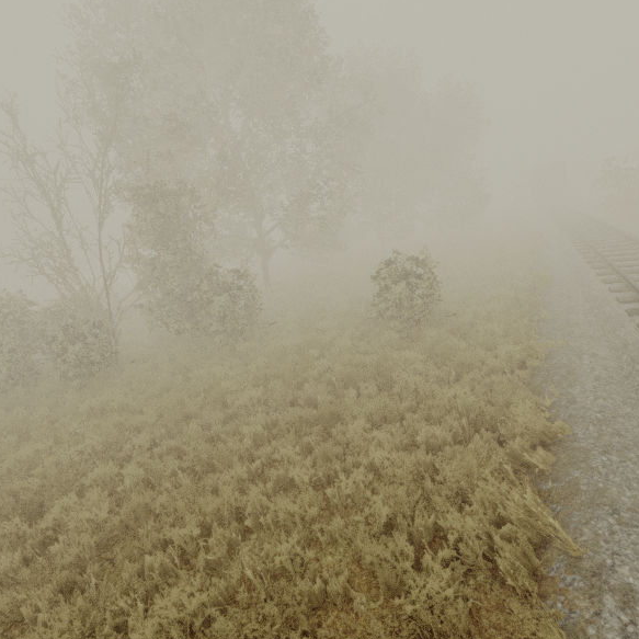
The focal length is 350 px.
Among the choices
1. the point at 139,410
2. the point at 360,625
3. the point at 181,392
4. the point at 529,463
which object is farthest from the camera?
the point at 181,392

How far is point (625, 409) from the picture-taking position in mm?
4991

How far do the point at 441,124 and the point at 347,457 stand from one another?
31.1 metres

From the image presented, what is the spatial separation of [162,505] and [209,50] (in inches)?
792

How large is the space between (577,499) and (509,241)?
21.7 meters

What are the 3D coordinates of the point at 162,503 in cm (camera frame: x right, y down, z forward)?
(-234, 276, 523)

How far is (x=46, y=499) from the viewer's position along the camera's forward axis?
5.74 m

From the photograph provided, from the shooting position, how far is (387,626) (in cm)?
310

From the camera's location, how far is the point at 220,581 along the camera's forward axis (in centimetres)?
384

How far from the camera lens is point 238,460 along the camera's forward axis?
6.19m

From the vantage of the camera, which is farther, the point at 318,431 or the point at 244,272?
the point at 244,272

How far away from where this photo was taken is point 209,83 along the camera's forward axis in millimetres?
19698

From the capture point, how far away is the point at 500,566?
11.1ft

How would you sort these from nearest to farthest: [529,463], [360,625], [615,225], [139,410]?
1. [360,625]
2. [529,463]
3. [139,410]
4. [615,225]

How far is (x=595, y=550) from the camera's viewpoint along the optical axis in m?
3.21

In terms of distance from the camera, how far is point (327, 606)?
3667mm

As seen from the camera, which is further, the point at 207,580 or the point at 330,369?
the point at 330,369

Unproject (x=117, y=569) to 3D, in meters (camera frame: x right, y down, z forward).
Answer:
(-2.66, 3.31, 4.61)

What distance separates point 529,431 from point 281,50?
1640cm

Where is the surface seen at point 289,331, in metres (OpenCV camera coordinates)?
(-1.07, 0.47, 12.93)

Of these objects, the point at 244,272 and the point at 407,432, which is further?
the point at 244,272

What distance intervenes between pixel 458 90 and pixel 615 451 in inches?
1223

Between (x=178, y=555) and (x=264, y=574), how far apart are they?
1261 mm
